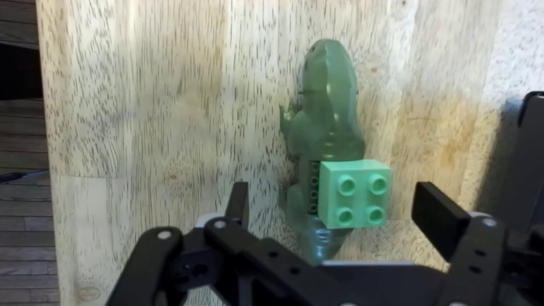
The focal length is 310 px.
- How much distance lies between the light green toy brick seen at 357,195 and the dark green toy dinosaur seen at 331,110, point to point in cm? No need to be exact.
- 5 centimeters.
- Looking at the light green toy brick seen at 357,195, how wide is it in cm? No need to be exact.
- 4 centimeters.
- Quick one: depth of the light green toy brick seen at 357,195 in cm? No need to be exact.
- 16 centimeters.
